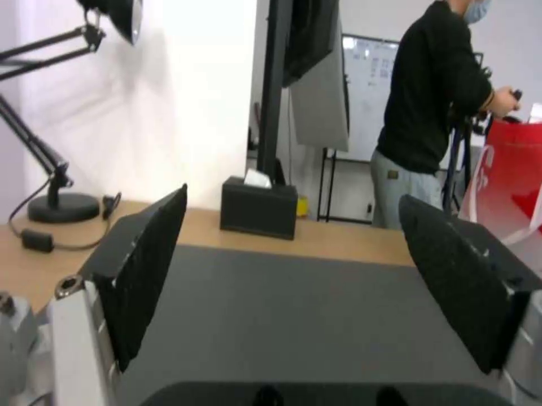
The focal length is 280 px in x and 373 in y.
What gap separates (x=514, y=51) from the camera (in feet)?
9.318

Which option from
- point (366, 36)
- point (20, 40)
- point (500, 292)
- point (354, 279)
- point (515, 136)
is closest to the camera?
point (500, 292)

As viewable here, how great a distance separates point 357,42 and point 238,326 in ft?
9.425

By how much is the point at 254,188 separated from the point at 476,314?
2.152 feet

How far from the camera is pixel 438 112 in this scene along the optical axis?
1.296m

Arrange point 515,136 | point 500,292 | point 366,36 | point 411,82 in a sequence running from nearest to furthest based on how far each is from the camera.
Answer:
point 500,292 < point 515,136 < point 411,82 < point 366,36

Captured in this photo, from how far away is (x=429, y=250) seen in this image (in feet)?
0.343

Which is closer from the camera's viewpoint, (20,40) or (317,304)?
(317,304)

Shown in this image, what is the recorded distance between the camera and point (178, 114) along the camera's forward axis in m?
0.828

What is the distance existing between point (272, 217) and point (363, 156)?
2.477 meters

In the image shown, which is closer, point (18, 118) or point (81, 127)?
point (18, 118)

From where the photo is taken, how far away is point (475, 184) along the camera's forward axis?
53.1cm

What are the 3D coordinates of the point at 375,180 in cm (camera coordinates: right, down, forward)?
(60.6, -10.4, 156.8)

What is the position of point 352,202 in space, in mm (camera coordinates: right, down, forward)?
(935, -18, 3123)

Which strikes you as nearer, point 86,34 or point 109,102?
point 86,34

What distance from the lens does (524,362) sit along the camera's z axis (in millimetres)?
72

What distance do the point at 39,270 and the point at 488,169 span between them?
2.630 feet

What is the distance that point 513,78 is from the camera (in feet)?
9.457

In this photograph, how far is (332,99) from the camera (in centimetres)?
186.4

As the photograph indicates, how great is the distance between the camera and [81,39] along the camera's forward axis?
0.764 m

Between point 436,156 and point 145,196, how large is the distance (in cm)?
130.5

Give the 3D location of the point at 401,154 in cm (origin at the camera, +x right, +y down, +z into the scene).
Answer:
(66.9, -19.0, 139.3)

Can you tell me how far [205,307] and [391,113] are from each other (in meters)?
1.358
